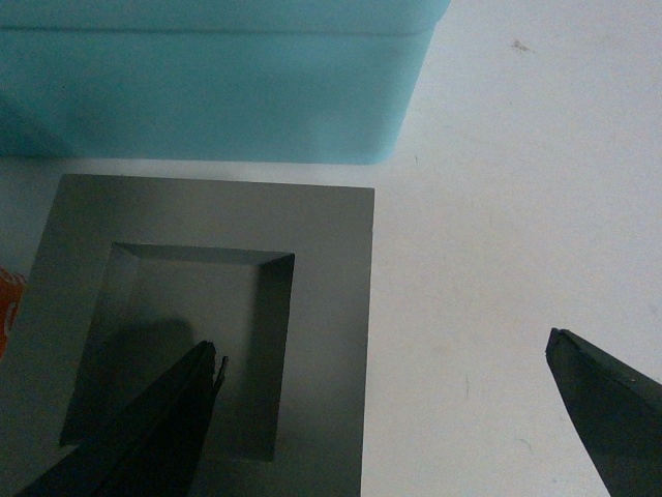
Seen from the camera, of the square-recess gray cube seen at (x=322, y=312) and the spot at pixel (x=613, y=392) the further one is the square-recess gray cube seen at (x=322, y=312).
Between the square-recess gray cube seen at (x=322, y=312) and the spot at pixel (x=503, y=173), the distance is 6 inches.
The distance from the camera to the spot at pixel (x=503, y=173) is 8 inches.
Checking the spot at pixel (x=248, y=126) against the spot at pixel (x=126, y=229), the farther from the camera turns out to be the spot at pixel (x=248, y=126).
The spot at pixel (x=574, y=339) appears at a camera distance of 4 inches.
